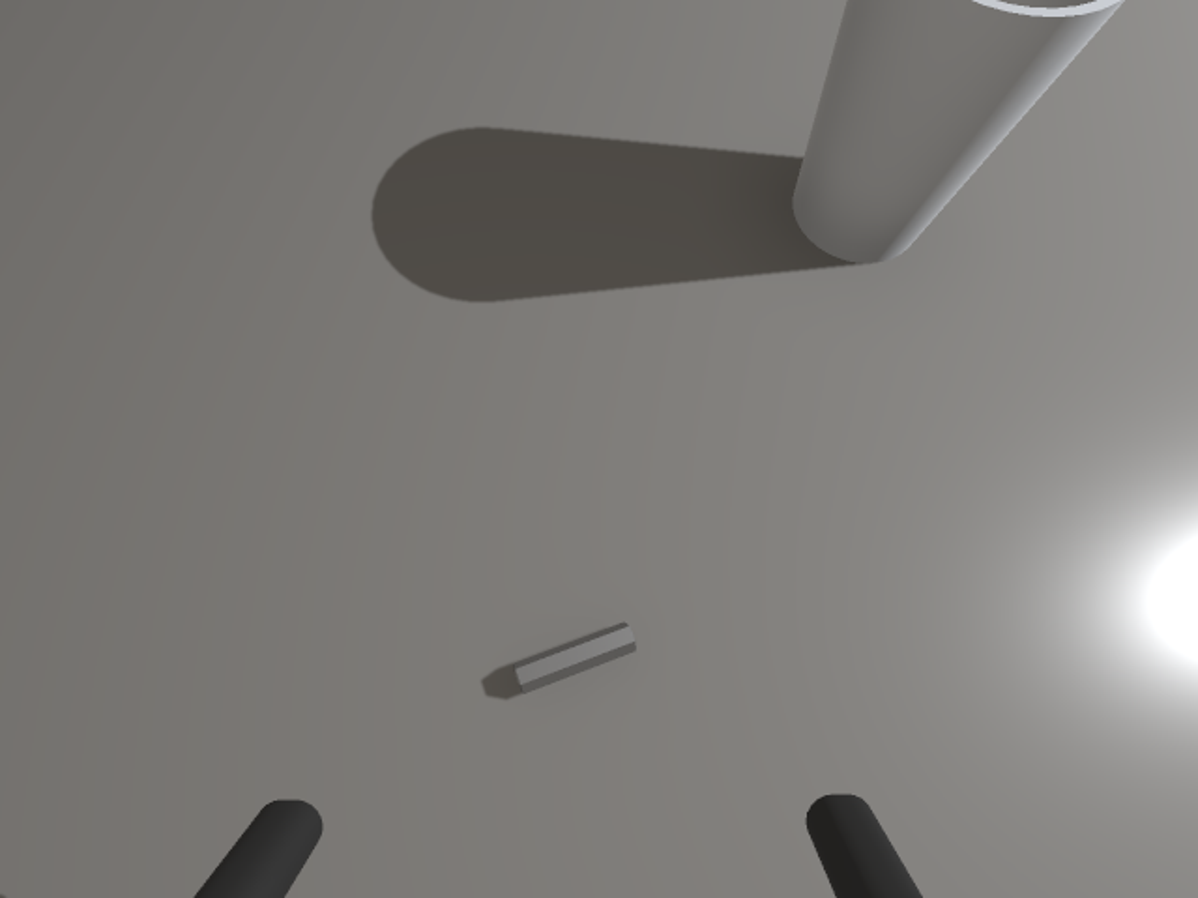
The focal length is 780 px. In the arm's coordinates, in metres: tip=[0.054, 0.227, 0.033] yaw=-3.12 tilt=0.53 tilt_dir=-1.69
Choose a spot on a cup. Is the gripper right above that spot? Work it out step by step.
Cup: pixel (923, 109)
Where the gripper would land: (558, 809)
Error right in the image ≈ 0.099 m
Error up in the image ≈ 0.180 m
Image right, in the arm's axes = (cos(yaw), sin(yaw)) = (cos(-3.12), sin(-3.12)) = (-1.000, -0.022)
Image up, in the arm's axes = (-sin(yaw), cos(yaw)) = (0.022, -1.000)
Move = error right × image right + error up × image up = 0.099 × (-1.000, -0.022) + 0.180 × (0.022, -1.000) = (-0.095, -0.182) m
Target = tip + move = (0.054, 0.227) + (-0.095, -0.182) = (-0.041, 0.045) m
Distance to move = √((-0.095)² + (-0.182)²) = 0.205 m
Lined up (within 0.02 m)? 0.205 ≥ 0.02, so no
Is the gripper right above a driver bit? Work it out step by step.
Driver bit: pixel (573, 657)
Where the gripper would land: (558, 809)
Error right in the image ≈ 0.004 m
Error up in the image ≈ 0.040 m
Image right, in the arm's axes = (cos(yaw), sin(yaw)) = (cos(-3.12), sin(-3.12)) = (-1.000, -0.022)
Image up, in the arm's axes = (-sin(yaw), cos(yaw)) = (0.022, -1.000)
Move = error right × image right + error up × image up = 0.004 × (-1.000, -0.022) + 0.040 × (0.022, -1.000) = (-0.003, -0.040) m
Target = tip + move = (0.054, 0.227) + (-0.003, -0.040) = (0.051, 0.187) m
Distance to move = √((-0.003)² + (-0.040)²) = 0.040 m
Lined up (within 0.02 m)? 0.040 ≥ 0.02, so no
